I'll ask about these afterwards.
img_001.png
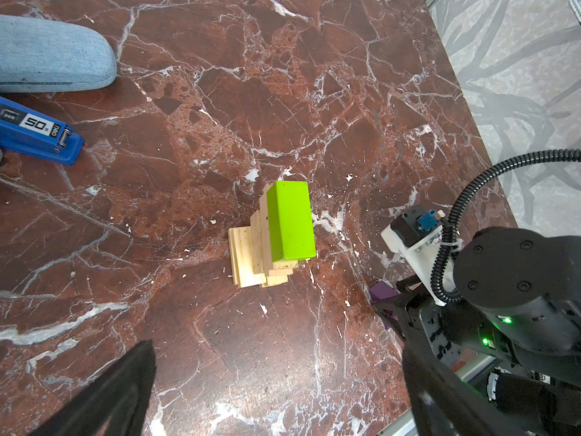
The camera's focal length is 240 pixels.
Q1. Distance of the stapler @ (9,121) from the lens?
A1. 19.8 cm

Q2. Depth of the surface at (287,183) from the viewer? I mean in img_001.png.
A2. 20.5 cm

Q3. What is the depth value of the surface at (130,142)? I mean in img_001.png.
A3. 27.1 cm

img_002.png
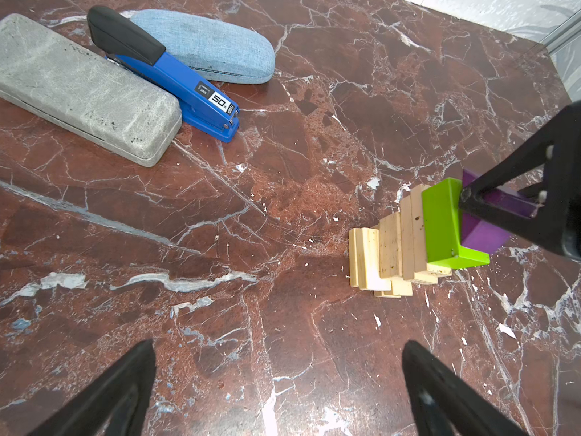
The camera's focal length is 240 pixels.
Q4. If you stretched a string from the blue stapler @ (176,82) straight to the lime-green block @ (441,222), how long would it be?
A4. 26.3 cm

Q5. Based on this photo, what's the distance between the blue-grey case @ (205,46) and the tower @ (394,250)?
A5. 28.1 cm

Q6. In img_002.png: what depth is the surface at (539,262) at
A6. 38.1 cm

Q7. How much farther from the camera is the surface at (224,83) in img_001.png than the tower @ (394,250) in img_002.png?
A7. 9.5 cm

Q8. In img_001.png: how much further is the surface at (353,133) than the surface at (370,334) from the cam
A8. 7.7 cm

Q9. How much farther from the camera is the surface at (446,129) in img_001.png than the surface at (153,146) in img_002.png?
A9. 30.6 cm

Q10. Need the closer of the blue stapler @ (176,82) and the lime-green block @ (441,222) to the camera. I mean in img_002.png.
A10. The lime-green block

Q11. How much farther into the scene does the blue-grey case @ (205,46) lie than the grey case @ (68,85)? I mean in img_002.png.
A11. 5.4 cm

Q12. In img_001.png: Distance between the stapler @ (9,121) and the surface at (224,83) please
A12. 22.5 cm

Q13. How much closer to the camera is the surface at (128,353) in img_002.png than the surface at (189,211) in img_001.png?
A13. 19.7 cm

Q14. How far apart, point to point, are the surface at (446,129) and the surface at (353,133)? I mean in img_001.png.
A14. 25.2 cm

